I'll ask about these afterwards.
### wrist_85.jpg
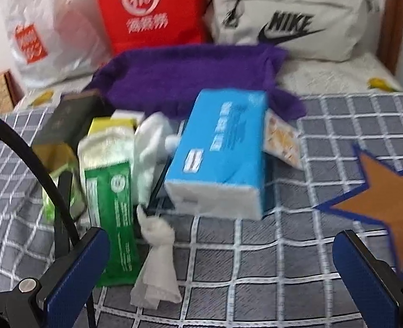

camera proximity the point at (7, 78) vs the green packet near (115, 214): the green packet near (115, 214)
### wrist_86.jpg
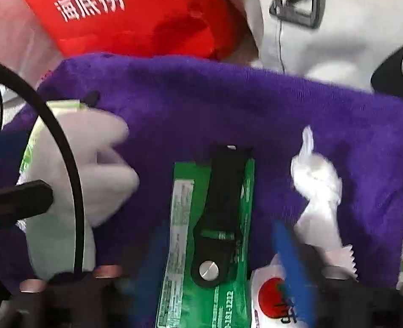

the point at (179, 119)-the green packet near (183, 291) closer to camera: the green packet near (183, 291)
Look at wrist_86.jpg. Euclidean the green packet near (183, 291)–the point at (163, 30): 7.6 in
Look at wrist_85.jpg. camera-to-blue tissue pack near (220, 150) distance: 9.8 in
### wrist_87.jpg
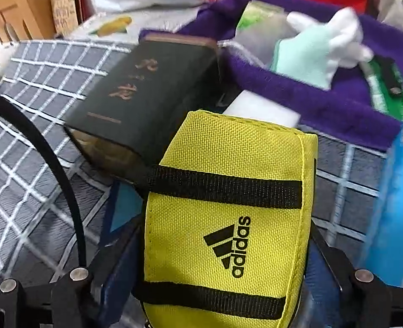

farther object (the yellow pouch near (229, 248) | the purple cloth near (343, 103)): the purple cloth
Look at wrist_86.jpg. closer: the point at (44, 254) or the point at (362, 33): the point at (362, 33)
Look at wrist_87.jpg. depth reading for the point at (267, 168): 3.9 in
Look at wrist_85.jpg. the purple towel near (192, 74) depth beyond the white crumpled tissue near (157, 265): 10.1 in
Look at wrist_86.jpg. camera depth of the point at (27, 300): 2.4 in
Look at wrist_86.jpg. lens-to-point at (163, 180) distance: 7.2 in
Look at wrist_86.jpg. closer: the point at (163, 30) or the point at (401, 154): the point at (401, 154)
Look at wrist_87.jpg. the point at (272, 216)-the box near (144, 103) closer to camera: the point at (272, 216)
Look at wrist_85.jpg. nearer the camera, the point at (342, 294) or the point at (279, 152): the point at (342, 294)
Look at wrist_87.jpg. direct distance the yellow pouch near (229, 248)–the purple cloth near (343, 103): 5.9 in
